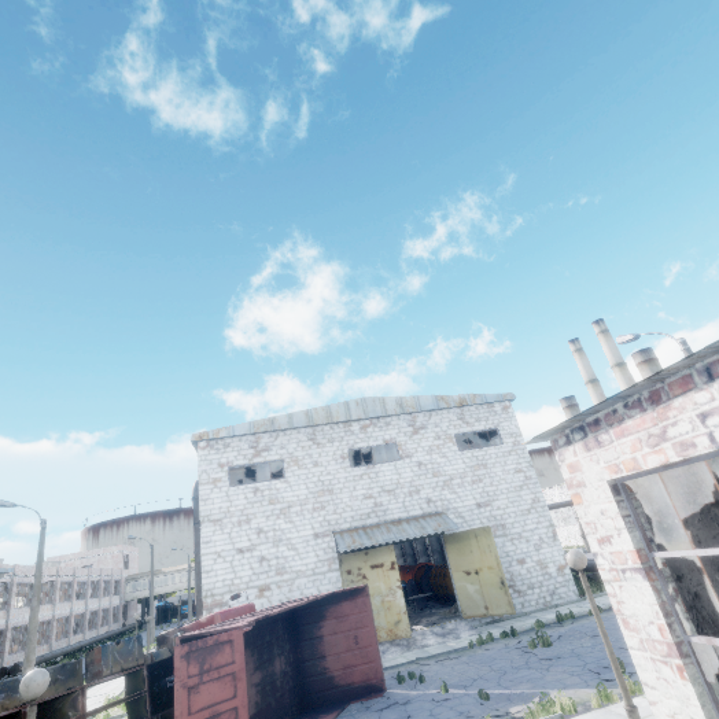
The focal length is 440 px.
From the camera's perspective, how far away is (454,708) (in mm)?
11750

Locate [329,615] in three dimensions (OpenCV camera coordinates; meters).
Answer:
(-1.00, 8.60, 14.73)

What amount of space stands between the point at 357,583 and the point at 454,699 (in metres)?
9.35

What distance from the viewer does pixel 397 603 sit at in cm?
2043

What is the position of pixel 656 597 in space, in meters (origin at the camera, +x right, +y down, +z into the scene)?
(3.09, 2.50, 4.67)

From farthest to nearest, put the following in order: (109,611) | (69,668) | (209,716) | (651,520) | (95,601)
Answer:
(109,611) > (95,601) > (69,668) > (209,716) > (651,520)

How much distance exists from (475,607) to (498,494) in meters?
5.93

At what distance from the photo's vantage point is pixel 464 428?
1032 inches

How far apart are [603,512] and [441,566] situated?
2787 centimetres

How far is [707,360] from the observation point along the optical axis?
3882 mm

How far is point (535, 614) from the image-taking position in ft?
71.3

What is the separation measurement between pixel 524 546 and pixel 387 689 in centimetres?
1240

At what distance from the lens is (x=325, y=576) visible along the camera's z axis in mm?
21482

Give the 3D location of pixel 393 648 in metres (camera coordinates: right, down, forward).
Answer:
(1.46, 12.89, 19.65)

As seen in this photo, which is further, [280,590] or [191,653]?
[280,590]

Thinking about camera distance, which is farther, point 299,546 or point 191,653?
point 299,546

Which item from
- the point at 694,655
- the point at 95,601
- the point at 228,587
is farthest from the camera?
the point at 95,601

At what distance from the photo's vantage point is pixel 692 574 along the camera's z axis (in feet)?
17.4

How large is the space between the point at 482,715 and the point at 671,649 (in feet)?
28.6

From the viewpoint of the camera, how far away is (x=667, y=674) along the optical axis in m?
4.62

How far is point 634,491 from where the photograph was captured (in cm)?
515

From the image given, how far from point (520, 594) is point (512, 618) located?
1.40m

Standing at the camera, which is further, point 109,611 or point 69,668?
point 109,611
